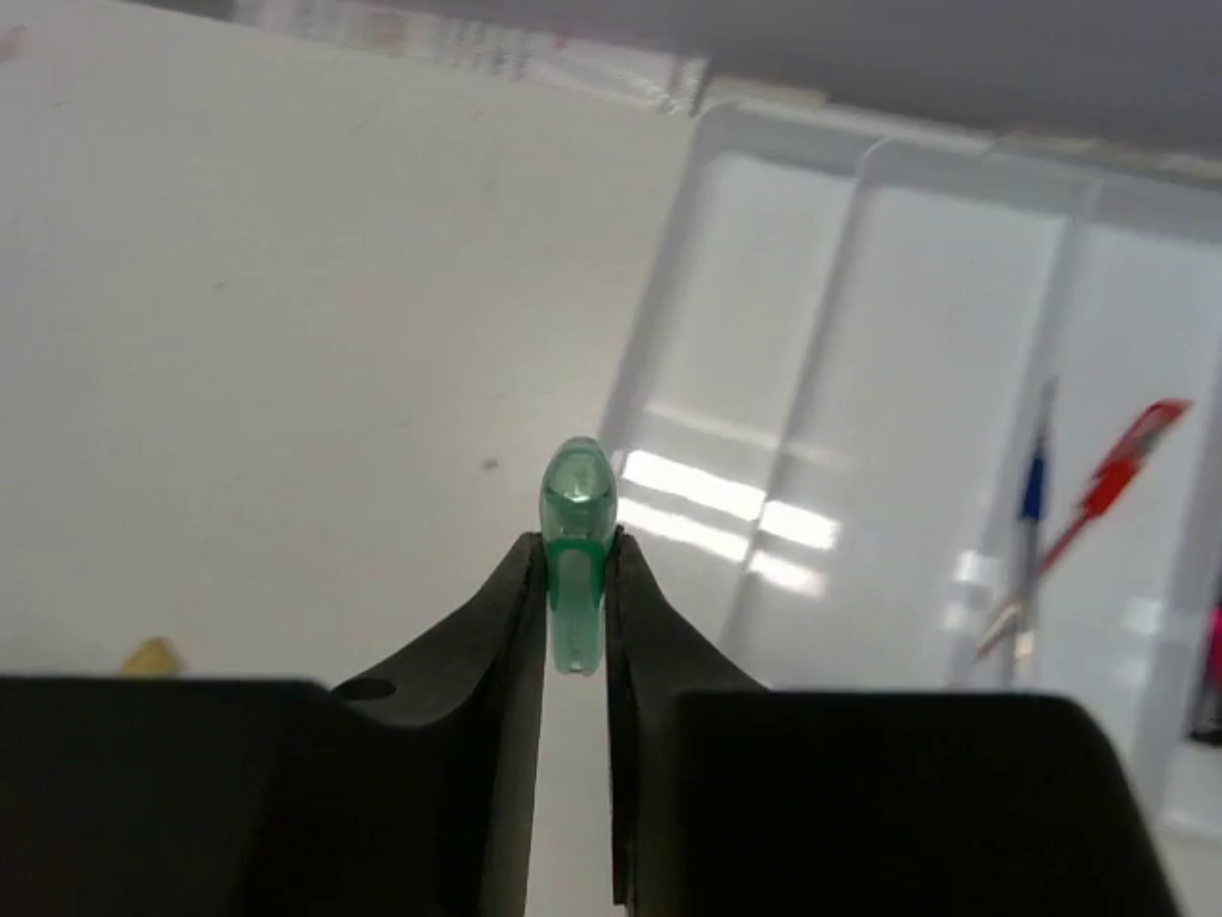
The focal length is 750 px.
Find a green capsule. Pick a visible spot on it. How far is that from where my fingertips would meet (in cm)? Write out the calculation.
Where the fingertips would meet: pixel (579, 553), depth ≈ 14.9 cm
Green capsule: pixel (579, 497), depth ≈ 12.5 cm
Forward = object depth - fingertip depth = 12.5 - 14.9 = -2.4 cm
Right of the fingertips ≈ 0.1 cm
Down from the fingertips ≈ -1.2 cm
Distance = √(forward² + right² + down²) = √((-2.4)² + 0.1² + (-1.2)²) = 2.7 cm
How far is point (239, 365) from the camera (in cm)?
43.5
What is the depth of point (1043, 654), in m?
0.334
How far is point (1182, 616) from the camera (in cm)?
31.7
